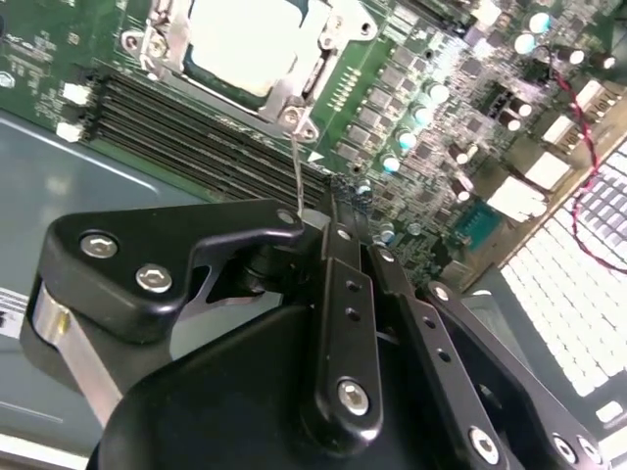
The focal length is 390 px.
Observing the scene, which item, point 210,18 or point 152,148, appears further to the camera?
point 152,148

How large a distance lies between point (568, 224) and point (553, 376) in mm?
68

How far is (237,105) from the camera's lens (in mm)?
191

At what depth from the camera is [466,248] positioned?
22.9 cm

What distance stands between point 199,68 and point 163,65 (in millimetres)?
17

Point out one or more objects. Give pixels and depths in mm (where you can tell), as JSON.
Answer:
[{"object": "cpu cover", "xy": [293, 94], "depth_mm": 186}, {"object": "thin wire locking lever", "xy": [296, 166]}]

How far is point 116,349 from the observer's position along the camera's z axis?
0.222 feet

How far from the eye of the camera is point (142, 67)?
0.18 metres

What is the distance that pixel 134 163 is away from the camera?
21.1 centimetres

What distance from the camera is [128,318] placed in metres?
0.07

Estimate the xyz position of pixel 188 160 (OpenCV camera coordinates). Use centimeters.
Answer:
(-6.6, -3.9, 20.9)

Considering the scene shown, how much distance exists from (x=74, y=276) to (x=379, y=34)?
0.17m

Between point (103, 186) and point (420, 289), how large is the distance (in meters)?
0.17

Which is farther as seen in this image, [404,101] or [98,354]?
[404,101]

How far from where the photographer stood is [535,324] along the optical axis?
167 mm

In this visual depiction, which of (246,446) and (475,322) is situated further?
(475,322)

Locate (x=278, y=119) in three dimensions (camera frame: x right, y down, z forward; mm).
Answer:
(-16, -56, 193)

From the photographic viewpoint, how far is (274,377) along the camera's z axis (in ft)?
0.22
